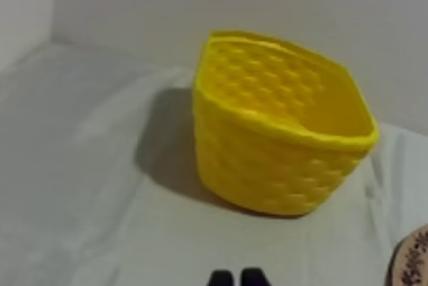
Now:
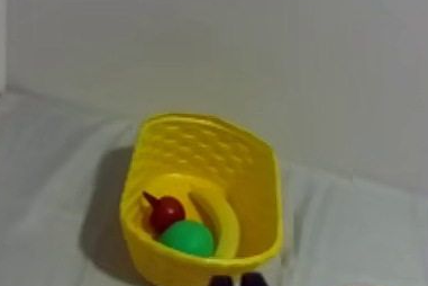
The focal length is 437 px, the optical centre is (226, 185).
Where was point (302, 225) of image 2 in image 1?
[380, 165]
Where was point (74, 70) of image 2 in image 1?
[127, 17]
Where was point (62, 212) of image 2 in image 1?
[112, 133]
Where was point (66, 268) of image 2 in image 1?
[117, 180]
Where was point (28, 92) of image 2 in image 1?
[74, 46]
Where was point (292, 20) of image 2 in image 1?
out of view
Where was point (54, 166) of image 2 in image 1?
[103, 98]
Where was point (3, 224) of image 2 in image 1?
[42, 141]
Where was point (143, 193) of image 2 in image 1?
hidden
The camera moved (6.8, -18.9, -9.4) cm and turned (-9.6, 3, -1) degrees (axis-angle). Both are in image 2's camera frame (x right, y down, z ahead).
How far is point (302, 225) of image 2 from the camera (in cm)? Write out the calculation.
Same point in image 1: (380, 165)
Lens distortion: too large to triangulate
Depth by eye ≈ 68.7 cm
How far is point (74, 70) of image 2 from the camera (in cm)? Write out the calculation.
Same point in image 1: (127, 17)
Lens distortion: too large to triangulate
Depth by eye ≈ 69.2 cm
